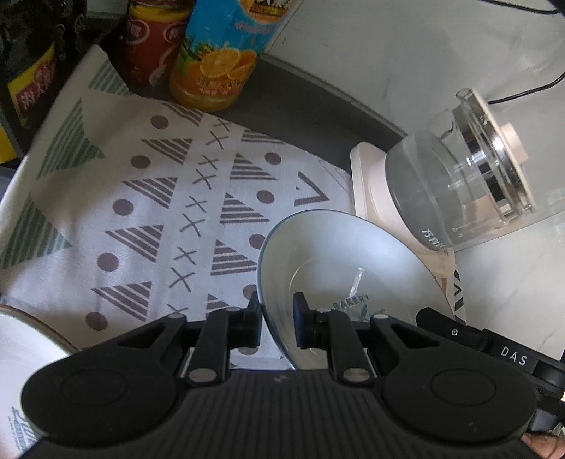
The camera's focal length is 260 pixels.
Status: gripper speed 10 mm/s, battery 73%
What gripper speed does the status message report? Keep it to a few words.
10 mm/s
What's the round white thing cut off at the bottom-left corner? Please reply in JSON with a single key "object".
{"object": "plate"}
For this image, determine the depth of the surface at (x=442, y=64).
about 23.9 cm
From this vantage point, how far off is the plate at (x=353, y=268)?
about 21.1 cm
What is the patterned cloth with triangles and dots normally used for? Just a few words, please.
Covering a table
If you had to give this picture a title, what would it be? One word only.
Tableware
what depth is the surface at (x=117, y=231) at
about 18.3 cm
